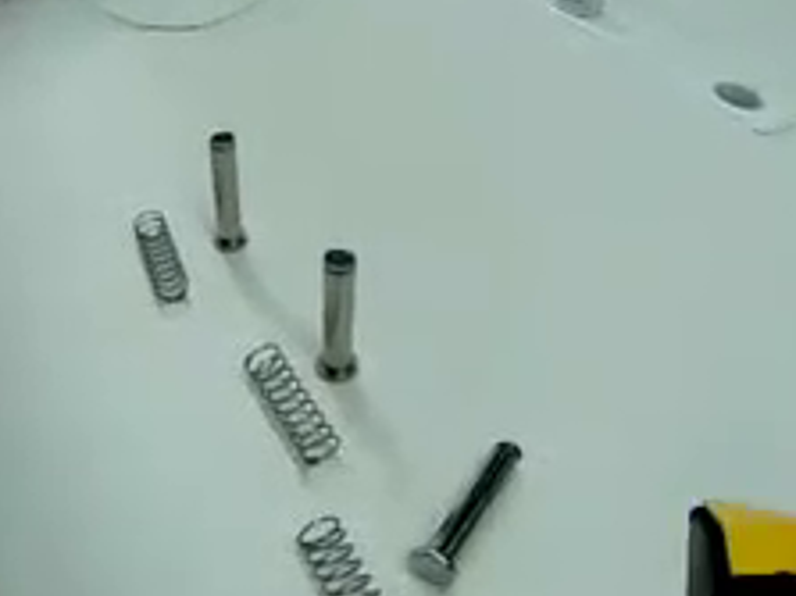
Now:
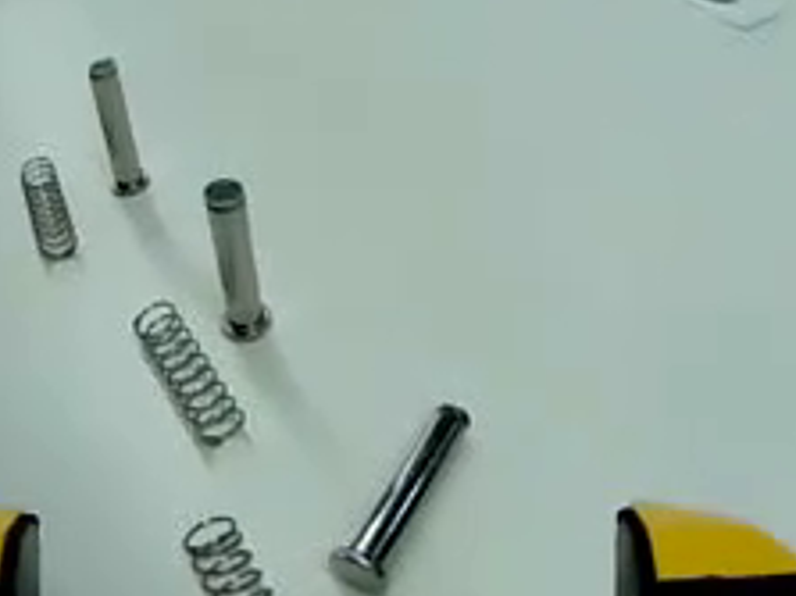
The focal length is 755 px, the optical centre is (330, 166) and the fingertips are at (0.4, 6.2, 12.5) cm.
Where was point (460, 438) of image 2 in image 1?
[514, 470]
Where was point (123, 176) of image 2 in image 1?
[225, 234]
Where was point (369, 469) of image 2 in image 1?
[440, 489]
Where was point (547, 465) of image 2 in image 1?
[592, 495]
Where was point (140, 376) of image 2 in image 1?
[247, 405]
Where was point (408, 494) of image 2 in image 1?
[470, 512]
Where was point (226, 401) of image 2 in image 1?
[325, 429]
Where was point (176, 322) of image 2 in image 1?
[281, 363]
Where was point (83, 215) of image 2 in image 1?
[193, 265]
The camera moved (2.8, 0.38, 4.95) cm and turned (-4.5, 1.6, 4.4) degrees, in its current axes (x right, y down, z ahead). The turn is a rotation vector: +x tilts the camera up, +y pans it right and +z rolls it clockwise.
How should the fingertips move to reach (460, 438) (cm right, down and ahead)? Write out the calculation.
Match in image 1: (514, 470)
Lens distortion: too large to triangulate
Depth by eye ≈ 20.7 cm
Right of the camera ≈ 3.8 cm
Down from the camera ≈ 7.9 cm
Offset = (right, down, depth) - fingertips = (3.8, 7.9, 20.7) - (0.4, 6.2, 12.5) = (3.4, 1.7, 8.2) cm
Between the fingers? no
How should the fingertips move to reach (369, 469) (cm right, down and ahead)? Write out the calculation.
Match in image 1: (440, 489)
Lens distortion: too large to triangulate
Depth by eye ≈ 20.2 cm
Right of the camera ≈ 1.1 cm
Down from the camera ≈ 8.6 cm
Offset = (right, down, depth) - fingertips = (1.1, 8.6, 20.2) - (0.4, 6.2, 12.5) = (0.7, 2.4, 7.7) cm
Between the fingers? no
